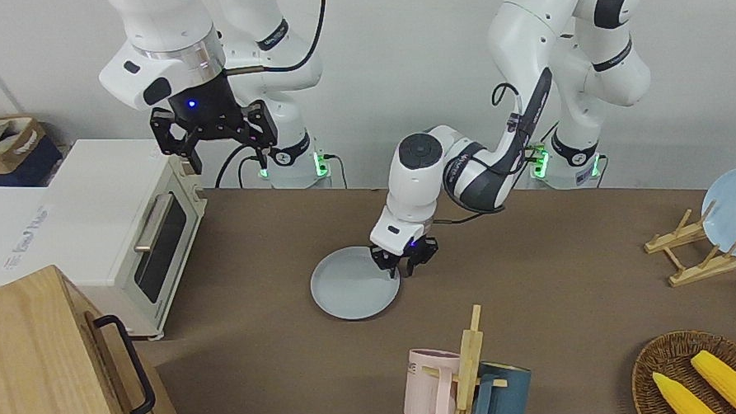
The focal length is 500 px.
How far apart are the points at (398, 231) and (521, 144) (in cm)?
25.4
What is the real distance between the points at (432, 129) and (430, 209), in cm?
13.8
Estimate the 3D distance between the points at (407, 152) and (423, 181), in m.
0.050
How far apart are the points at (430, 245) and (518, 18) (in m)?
0.435
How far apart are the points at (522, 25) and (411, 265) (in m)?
0.490
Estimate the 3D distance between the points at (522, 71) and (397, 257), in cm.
41.3
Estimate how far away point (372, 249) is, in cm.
99.5
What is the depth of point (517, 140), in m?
0.830
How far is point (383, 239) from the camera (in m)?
0.879
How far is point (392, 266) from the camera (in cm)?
103.9
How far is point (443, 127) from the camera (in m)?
0.877
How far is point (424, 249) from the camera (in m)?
1.031
